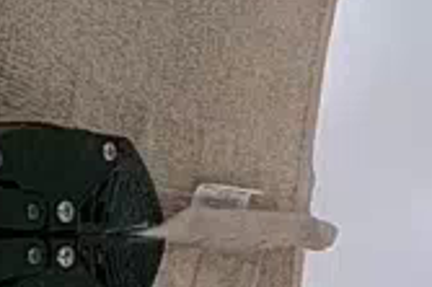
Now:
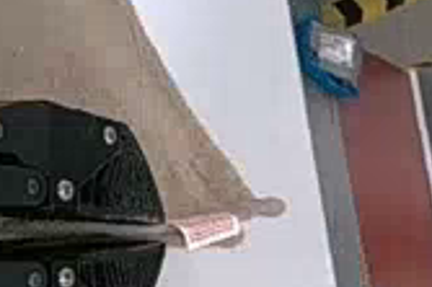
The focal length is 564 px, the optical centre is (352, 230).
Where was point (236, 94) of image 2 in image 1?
out of view
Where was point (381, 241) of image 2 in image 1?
out of view
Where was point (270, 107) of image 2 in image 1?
out of view
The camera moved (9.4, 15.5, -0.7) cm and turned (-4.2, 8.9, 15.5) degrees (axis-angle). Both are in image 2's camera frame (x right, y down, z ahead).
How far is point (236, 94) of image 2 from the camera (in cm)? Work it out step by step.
Match in image 1: out of view, so can't triangulate
Depth by eye ≈ 42.1 cm
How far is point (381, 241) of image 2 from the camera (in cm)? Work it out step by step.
Match in image 1: out of view, so can't triangulate
Depth by eye ≈ 251.0 cm
